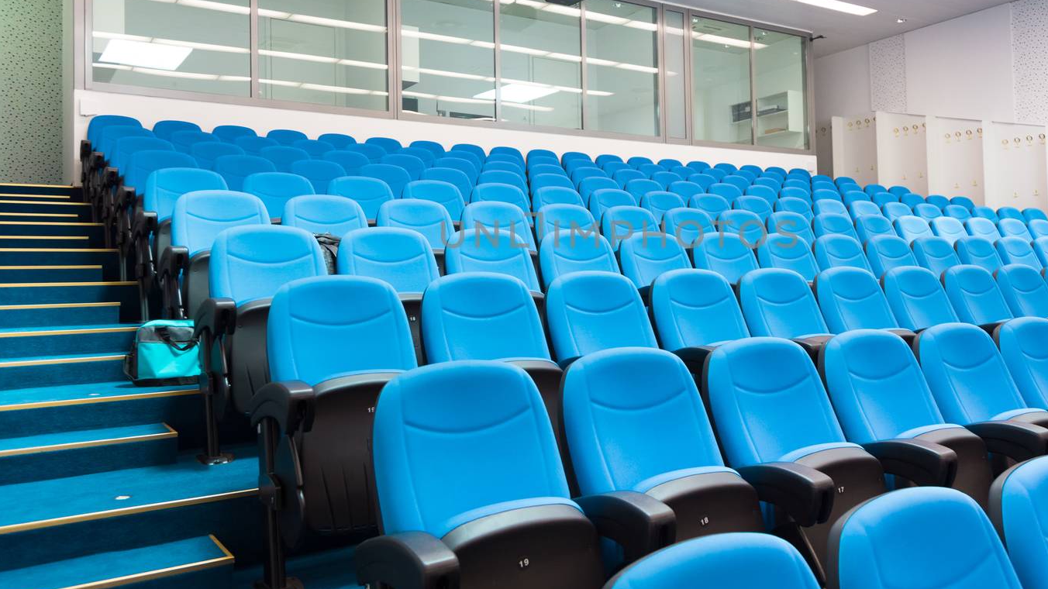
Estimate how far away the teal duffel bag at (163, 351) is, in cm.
262.3
